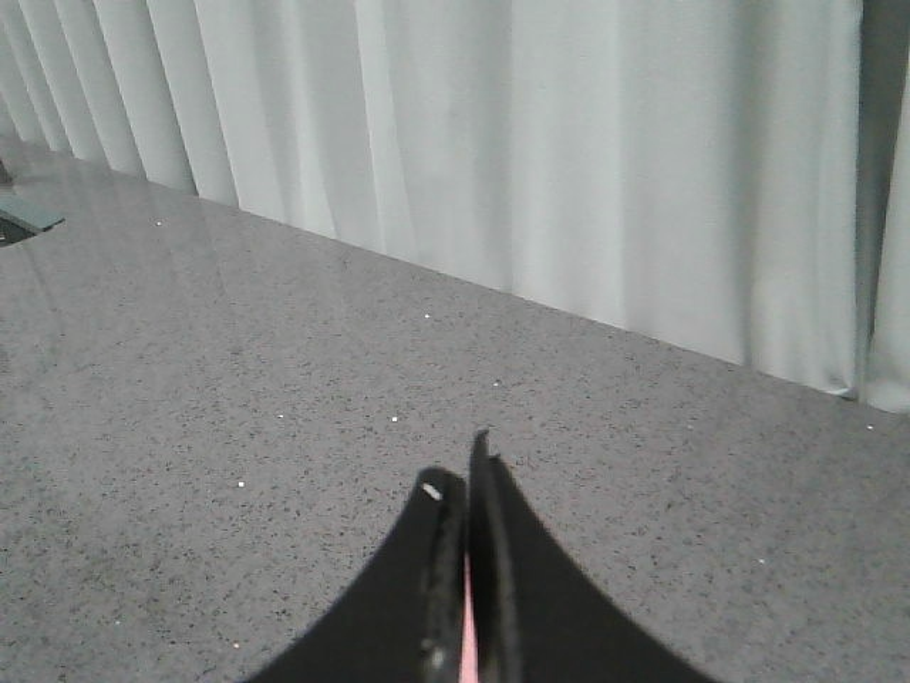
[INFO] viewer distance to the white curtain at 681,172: 22.6 inches.
